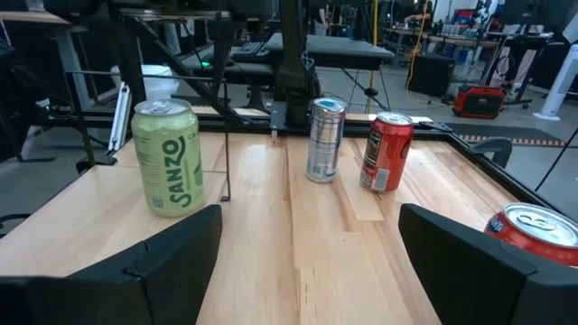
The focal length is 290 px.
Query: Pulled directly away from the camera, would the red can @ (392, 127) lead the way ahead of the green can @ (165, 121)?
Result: yes
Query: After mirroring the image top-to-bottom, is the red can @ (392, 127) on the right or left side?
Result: right
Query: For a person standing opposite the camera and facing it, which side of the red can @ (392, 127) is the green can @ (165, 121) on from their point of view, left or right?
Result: right
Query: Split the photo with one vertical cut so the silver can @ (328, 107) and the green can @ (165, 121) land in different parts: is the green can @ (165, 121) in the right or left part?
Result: left
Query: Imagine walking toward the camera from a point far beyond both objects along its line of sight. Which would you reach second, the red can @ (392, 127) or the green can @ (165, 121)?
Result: the green can
